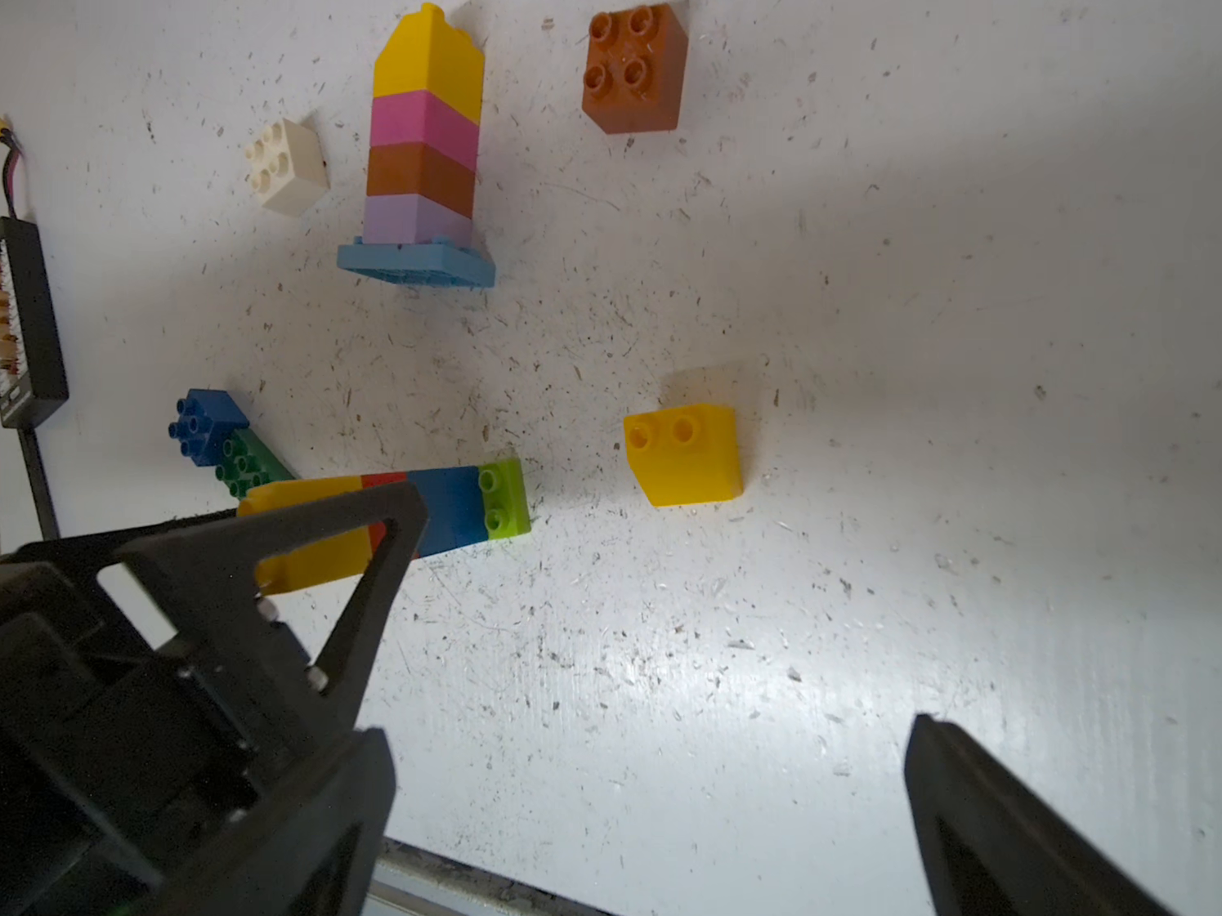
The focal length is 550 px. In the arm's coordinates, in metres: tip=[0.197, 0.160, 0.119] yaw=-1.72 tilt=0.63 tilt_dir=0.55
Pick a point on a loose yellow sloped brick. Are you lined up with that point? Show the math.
Loose yellow sloped brick: at (680, 456)
Going straight down, the gripper lands at: (775, 602)
Offset right in the image ≈ -0.025 m
Offset up in the image ≈ 0.050 m
Image right, in the arm's axes = (cos(yaw), sin(yaw)) = (cos(-1.72), sin(-1.72)) = (-0.149, -0.989)
Image up, in the arm's axes = (-sin(yaw), cos(yaw)) = (0.989, -0.149)
Move = offset right × image right + offset up × image up = -0.025 × (-0.149, -0.989) + 0.050 × (0.989, -0.149) = (0.053, 0.017) m
Target = tip + move = (0.197, 0.160) + (0.053, 0.017) = (0.250, 0.177) m
Distance to move = √(0.053² + 0.017²) = 0.056 m
Lined up (within 0.02 m)? 0.056 ≥ 0.02, so no
